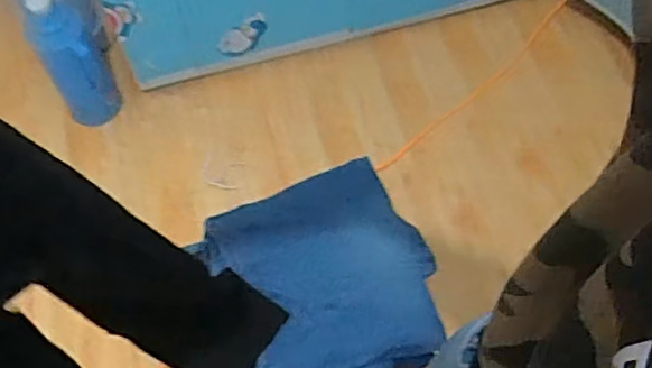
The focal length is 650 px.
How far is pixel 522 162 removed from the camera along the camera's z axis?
4.930 ft

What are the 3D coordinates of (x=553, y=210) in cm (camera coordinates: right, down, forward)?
(51.3, 5.9, 146.3)

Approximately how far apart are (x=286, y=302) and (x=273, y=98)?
87.9 centimetres

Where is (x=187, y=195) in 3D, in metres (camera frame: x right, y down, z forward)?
(-0.313, 0.027, 1.476)

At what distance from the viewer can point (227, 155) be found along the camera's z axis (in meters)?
1.545

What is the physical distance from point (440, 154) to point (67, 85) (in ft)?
2.804

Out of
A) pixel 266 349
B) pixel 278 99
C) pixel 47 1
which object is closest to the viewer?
pixel 266 349

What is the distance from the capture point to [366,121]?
1.696 metres

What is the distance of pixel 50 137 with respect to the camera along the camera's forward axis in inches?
58.43

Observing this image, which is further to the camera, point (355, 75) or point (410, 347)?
point (355, 75)

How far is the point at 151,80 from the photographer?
1522 mm

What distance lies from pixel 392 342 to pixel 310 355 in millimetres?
104

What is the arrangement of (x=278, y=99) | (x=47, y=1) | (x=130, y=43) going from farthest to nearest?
1. (x=278, y=99)
2. (x=130, y=43)
3. (x=47, y=1)

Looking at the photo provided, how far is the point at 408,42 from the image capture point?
1.705 meters

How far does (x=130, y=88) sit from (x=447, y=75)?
81.5 cm

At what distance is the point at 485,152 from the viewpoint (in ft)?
4.948

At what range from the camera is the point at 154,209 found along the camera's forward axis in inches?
56.66

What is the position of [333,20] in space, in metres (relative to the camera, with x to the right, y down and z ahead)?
(0.018, -0.400, 1.608)

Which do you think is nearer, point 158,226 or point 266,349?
point 266,349

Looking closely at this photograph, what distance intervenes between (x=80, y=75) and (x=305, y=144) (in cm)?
53.9

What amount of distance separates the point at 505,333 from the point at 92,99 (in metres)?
1.321

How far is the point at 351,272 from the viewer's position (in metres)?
0.850
